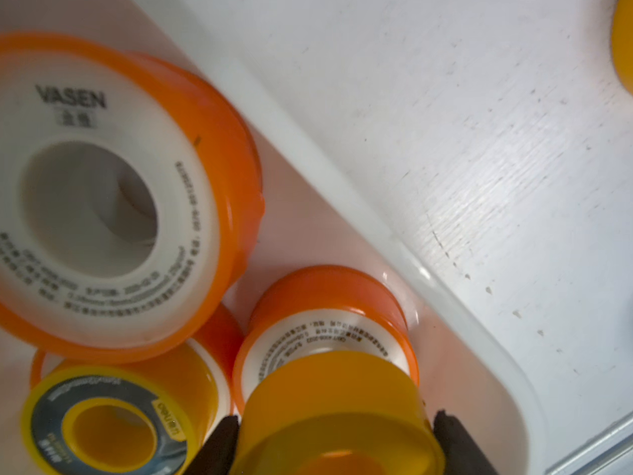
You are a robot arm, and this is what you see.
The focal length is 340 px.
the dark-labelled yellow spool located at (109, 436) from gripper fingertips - 86 mm
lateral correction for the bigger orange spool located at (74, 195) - left
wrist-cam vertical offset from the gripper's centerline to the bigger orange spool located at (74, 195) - up: 58 mm
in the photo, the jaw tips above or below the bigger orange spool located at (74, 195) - below
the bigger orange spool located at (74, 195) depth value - 88 mm
